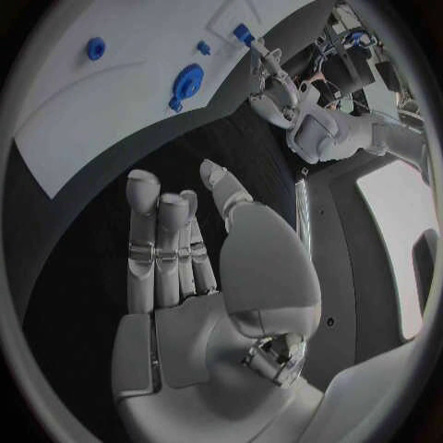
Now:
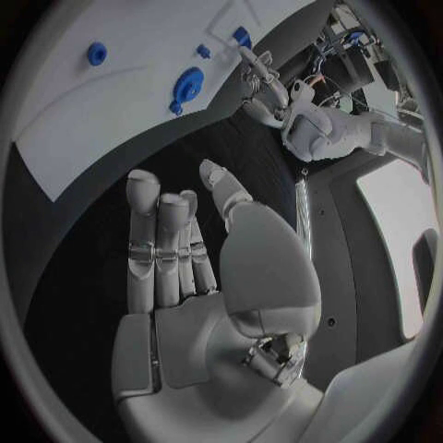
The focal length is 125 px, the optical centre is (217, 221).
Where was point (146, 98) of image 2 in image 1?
[145, 94]
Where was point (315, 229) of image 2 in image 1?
[315, 229]
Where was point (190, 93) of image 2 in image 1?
[190, 90]
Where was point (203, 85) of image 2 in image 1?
[203, 82]
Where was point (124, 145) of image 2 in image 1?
[122, 142]
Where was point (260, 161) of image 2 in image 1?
[261, 160]
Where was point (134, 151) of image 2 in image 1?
[133, 149]
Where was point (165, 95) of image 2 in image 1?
[165, 92]
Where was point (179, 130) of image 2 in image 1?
[179, 128]
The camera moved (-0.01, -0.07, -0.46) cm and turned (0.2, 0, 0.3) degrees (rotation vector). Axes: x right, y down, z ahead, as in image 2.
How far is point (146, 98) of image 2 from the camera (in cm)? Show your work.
Match in image 1: (145, 94)
Lens distortion: too large to triangulate
Depth by eye ≈ 12.5 cm
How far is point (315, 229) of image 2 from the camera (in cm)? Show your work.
Match in image 1: (315, 229)
Lens distortion: too large to triangulate
Depth by eye ≈ 212.7 cm
